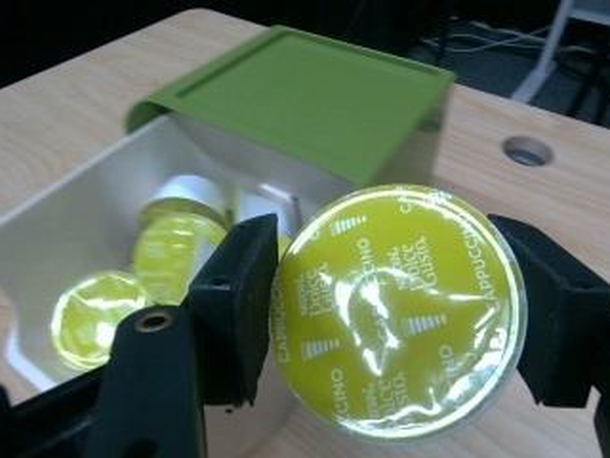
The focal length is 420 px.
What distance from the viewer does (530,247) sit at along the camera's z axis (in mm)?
79

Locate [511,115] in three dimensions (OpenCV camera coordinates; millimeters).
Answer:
(226, -124, 433)

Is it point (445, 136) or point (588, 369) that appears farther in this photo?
point (445, 136)

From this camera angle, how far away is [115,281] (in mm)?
238

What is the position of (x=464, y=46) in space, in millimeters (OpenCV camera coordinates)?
(737, -843, 1854)

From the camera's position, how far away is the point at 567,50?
5.812 feet

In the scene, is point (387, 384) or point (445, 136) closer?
point (387, 384)

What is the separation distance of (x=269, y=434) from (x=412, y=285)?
18.5cm

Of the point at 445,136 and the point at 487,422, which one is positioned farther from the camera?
the point at 445,136

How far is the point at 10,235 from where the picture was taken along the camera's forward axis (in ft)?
0.666

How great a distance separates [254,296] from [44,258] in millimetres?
187

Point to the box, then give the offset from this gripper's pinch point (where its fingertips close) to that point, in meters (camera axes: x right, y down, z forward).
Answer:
(37, 224), offset (-0.148, -0.009, 0.100)

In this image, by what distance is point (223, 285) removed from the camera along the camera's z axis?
71 mm

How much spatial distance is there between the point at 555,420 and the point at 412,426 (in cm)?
21.1

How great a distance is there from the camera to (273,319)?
90 mm

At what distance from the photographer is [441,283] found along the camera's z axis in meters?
0.079

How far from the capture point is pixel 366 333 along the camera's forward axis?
8.1cm

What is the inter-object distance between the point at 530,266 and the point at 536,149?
0.395m
